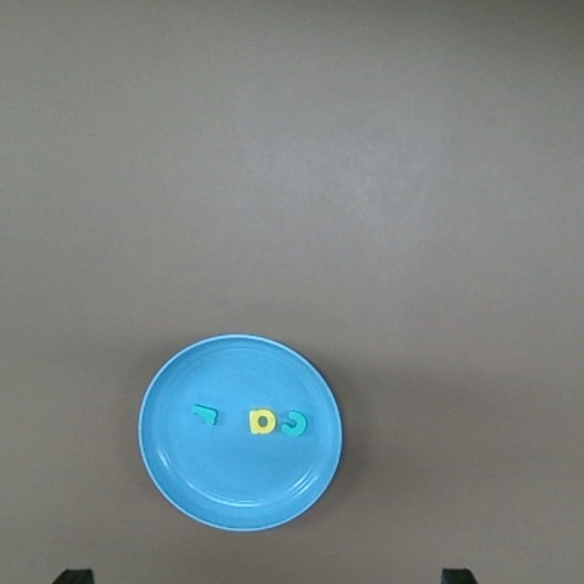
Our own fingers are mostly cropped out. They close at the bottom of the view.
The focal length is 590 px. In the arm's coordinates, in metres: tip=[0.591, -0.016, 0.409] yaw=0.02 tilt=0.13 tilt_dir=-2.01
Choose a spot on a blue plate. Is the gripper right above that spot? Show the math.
Blue plate: at (242, 477)
Going straight down, the gripper lands at: (320, 337)
Error right in the image ≈ -0.082 m
Error up in the image ≈ -0.142 m
Image right, in the arm's axes = (cos(yaw), sin(yaw)) = (cos(0.02), sin(0.02)) = (1.000, 0.020)
Image up, in the arm's axes = (-sin(yaw), cos(yaw)) = (-0.020, 1.000)
Move = error right · image right + error up · image up = -0.082 · (1.000, 0.020) + (-0.142) · (-0.020, 1.000) = (-0.079, -0.144) m
Goal = tip + move = (0.591, -0.016) + (-0.079, -0.144) = (0.512, -0.160) m
Length of the move = √((-0.079)² + (-0.144)²) = 0.164 m
Lined up (within 0.02 m)? 0.164 ≥ 0.02, so no
